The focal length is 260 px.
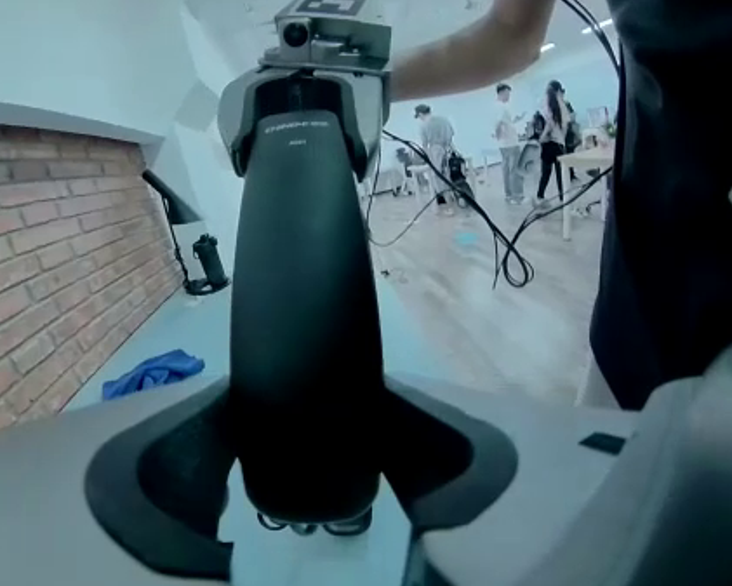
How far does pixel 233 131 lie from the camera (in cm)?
10.5

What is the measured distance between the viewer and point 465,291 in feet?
6.241

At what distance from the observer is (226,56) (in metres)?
1.898

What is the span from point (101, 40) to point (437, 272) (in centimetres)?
242.5

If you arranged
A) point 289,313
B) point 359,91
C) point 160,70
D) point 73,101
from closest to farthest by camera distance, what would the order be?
point 289,313 < point 359,91 < point 73,101 < point 160,70

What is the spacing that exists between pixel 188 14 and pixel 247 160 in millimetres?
1419

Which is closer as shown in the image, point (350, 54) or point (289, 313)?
point (289, 313)

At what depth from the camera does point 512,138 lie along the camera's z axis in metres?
3.239

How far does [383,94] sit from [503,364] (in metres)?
1.387

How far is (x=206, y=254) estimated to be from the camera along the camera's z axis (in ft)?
2.557

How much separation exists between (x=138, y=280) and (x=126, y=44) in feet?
2.943

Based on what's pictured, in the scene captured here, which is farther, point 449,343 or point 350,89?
point 449,343

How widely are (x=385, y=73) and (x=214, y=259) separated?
0.859 meters

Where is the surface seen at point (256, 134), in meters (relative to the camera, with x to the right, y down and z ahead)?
(-0.050, -0.076, 0.103)

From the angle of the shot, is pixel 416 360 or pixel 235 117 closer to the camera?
pixel 235 117

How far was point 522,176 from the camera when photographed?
127.62 inches

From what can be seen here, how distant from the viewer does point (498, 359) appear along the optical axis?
131.7cm

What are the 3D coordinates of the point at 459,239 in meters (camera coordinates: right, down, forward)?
(0.991, -0.534, 2.735)

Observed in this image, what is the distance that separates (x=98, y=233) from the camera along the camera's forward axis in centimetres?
49.3

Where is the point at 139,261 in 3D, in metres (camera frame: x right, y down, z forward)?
(-0.776, -0.082, 0.692)

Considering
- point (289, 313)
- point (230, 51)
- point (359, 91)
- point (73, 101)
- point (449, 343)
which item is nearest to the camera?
point (289, 313)

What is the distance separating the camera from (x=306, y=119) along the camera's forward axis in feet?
0.339

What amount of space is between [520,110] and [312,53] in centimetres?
441.1
